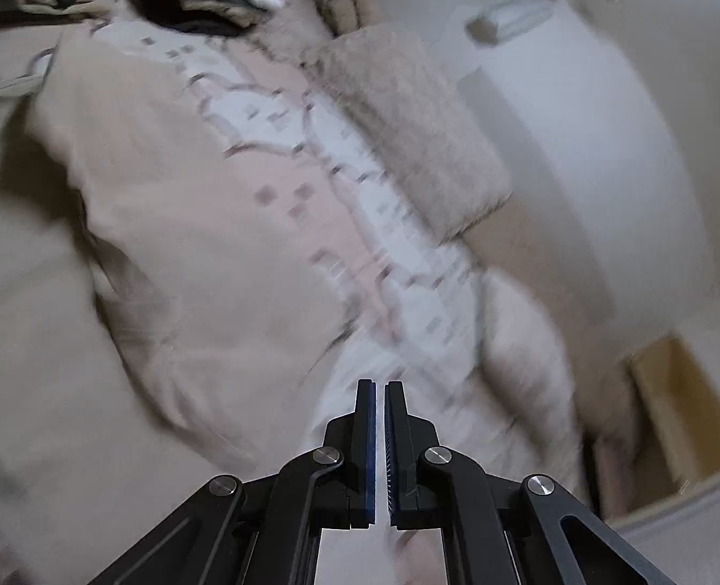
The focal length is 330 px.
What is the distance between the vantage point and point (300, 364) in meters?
0.335

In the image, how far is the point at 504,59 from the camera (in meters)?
0.920

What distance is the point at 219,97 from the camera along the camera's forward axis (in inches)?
17.67

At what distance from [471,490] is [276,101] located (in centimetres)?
70.1

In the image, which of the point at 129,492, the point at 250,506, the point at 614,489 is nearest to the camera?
the point at 250,506

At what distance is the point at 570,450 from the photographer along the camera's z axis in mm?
821

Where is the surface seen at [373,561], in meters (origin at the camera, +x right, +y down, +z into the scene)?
(0.009, 0.271, 0.253)

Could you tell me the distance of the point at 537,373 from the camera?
56.6 centimetres

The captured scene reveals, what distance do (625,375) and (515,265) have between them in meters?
0.856

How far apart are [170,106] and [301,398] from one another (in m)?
0.422

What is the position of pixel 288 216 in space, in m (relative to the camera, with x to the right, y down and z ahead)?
(-0.099, -0.105, 0.442)

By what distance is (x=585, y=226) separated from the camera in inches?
39.78

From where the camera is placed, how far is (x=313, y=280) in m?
0.421

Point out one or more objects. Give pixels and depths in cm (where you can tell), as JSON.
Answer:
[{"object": "knitted beige pillow", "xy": [409, 118], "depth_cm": 79.5}, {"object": "wooden box", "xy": [684, 403]}, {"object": "sheet", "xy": [323, 166], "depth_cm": 58.6}]

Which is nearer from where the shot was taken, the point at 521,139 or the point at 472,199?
the point at 472,199

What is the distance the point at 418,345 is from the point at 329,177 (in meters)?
0.339

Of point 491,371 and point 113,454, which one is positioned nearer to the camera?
point 113,454

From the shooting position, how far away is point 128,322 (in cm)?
21.5
